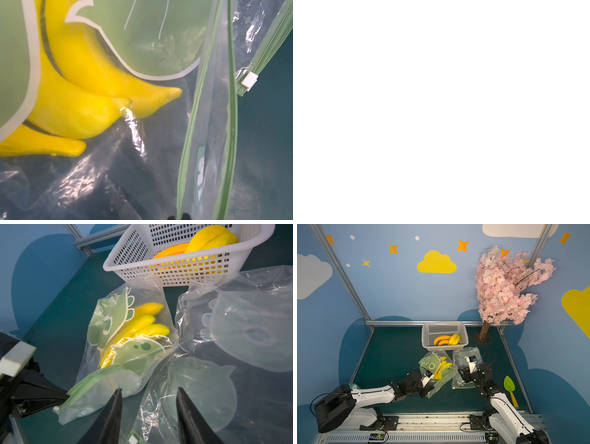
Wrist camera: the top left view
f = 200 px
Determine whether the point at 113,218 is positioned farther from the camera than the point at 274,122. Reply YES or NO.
NO
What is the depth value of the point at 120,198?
15 cm
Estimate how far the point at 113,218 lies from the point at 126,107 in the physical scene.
7 cm
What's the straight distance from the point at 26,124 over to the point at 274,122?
21 cm
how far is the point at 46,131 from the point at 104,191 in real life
6 cm
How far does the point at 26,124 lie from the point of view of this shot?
15 cm
